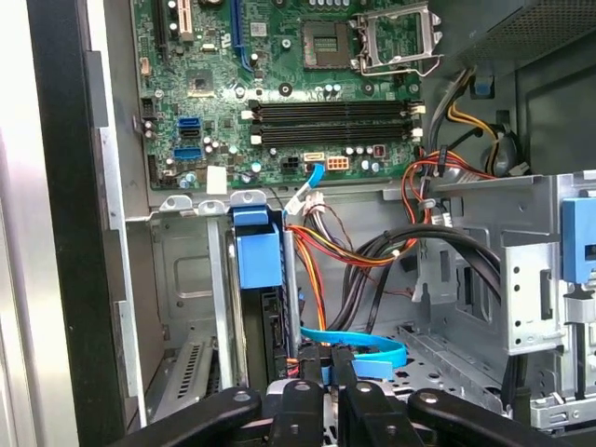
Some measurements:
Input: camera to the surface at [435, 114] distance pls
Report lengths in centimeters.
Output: The camera sees the surface at [435, 114] at a depth of 34.4 cm.
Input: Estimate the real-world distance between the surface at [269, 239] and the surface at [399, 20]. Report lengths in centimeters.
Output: The estimated distance from the surface at [399, 20] to the surface at [269, 239] is 27.0 cm.
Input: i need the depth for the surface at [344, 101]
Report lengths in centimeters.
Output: Along the camera's viewing axis, the surface at [344, 101] is 32.6 cm out.
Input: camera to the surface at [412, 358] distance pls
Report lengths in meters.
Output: The camera is separated from the surface at [412, 358] by 0.300 m.
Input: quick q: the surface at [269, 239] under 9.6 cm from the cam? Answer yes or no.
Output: No.
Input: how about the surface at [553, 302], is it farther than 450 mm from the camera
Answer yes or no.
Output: No.
